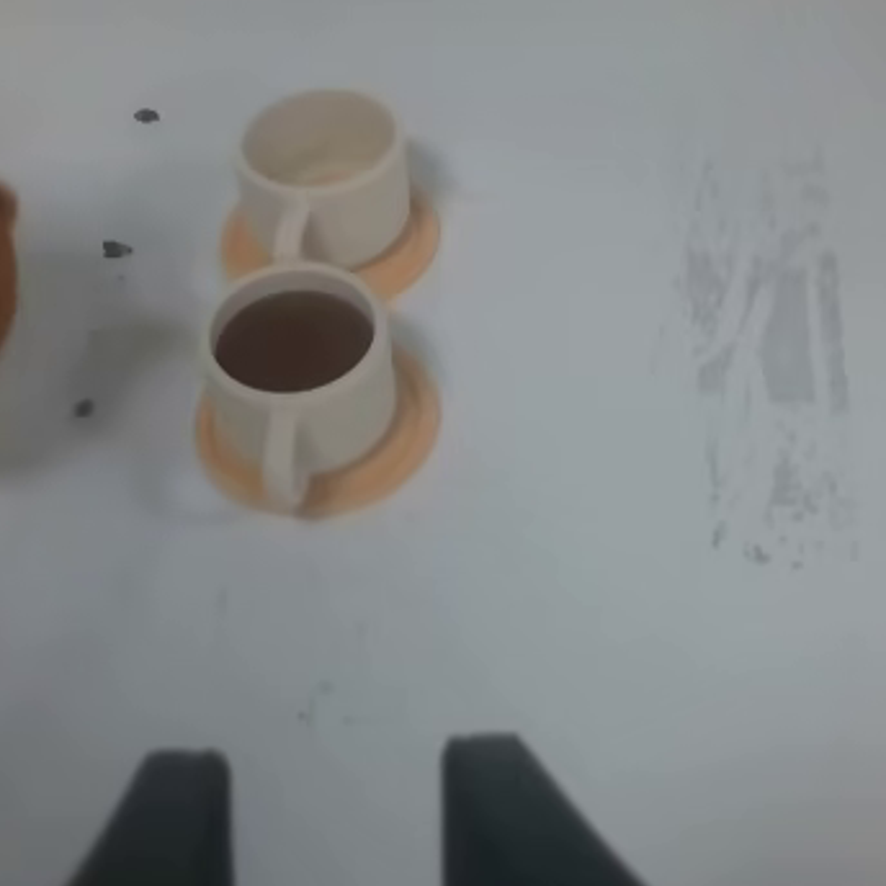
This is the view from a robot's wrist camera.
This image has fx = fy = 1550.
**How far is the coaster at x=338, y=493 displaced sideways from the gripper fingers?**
18 mm to the right

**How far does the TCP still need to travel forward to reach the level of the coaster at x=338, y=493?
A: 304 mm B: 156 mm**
A

